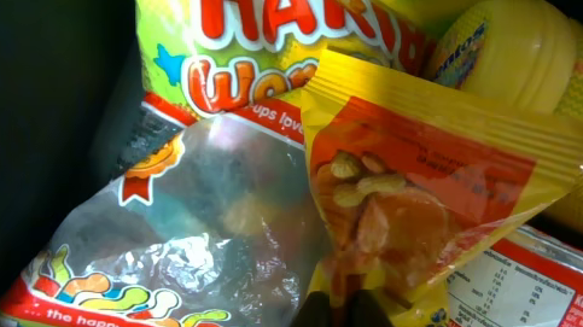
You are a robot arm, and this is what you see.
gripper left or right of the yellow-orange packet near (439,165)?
left

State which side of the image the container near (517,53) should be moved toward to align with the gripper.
left

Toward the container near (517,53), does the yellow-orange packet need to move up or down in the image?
up

